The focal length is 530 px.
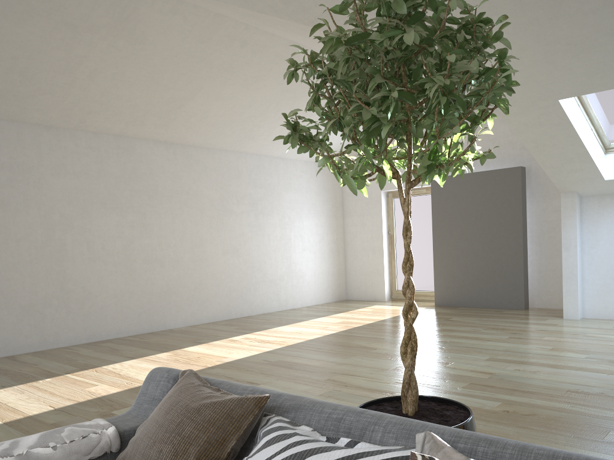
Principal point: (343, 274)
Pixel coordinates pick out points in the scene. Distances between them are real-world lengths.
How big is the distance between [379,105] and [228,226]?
7368mm

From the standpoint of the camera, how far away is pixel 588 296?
7.23 m

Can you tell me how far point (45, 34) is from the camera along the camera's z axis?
17.2ft

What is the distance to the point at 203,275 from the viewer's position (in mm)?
8362

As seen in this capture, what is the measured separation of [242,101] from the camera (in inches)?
295

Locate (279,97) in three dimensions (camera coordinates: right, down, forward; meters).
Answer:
(-0.93, -2.56, 7.70)

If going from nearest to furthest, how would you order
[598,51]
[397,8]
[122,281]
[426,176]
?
1. [397,8]
2. [426,176]
3. [598,51]
4. [122,281]

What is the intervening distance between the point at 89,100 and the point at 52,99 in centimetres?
40

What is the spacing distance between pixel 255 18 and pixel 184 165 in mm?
3268

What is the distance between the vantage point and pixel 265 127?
8.42 meters

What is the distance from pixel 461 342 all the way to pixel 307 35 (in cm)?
372

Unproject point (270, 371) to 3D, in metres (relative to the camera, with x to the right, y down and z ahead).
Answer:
(-0.68, 0.90, 4.94)

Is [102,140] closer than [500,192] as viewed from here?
Yes

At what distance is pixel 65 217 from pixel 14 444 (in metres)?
5.85

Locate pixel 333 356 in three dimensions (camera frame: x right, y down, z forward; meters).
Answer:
(-0.11, 0.85, 5.49)

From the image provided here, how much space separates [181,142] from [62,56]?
8.16 feet

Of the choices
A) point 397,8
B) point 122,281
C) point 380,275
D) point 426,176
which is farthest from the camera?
point 380,275

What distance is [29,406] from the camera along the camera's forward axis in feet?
13.4

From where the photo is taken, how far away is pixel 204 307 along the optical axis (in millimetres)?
8372

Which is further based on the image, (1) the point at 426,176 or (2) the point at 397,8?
(1) the point at 426,176

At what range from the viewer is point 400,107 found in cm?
164

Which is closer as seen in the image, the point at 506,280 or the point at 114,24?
the point at 114,24

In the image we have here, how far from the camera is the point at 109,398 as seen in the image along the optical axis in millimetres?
4230
